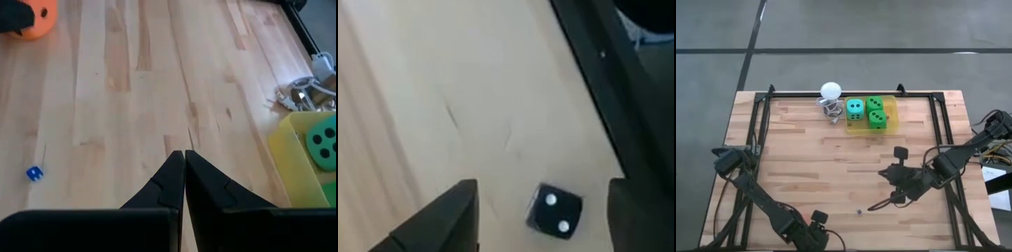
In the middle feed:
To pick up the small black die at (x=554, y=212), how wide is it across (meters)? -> I'd put it at 0.015 m.
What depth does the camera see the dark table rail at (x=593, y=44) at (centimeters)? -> I'd say 14.9 cm.
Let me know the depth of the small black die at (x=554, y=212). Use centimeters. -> It's 13.6 cm away.
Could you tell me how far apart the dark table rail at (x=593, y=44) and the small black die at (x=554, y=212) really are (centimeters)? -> Straight line: 5.6 cm.
